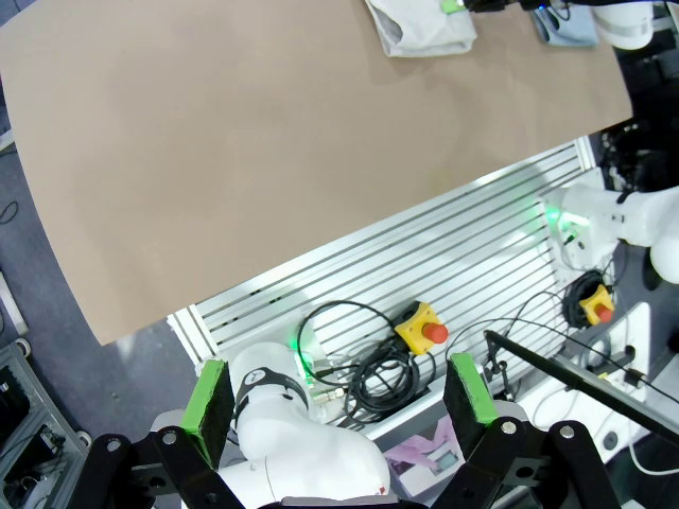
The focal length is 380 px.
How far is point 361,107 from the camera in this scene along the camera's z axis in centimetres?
54.9

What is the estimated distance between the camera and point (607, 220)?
0.681 meters

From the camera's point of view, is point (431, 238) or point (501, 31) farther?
point (431, 238)

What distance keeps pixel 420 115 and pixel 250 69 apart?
0.886 ft

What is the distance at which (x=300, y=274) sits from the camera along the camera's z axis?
71.8 cm

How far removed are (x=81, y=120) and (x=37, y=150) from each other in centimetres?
8.9

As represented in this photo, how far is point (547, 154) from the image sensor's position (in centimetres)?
79.0

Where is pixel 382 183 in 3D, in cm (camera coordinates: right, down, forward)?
(6.9, -12.0, 57.7)

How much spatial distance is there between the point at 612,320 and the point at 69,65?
1395 mm

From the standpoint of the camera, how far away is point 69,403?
1.341 meters

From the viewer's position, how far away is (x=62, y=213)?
477 mm

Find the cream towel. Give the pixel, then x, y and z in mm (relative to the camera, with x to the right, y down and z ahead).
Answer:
(424, 25), at (138, -372, 516)

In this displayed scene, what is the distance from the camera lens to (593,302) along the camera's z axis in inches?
32.53

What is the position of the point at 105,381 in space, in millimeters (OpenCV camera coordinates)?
(-976, 500, 1368)

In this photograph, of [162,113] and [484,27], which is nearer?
[162,113]

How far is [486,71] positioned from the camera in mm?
581

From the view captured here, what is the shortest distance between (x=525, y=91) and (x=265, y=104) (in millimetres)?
466

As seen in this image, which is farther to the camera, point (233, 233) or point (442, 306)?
point (442, 306)
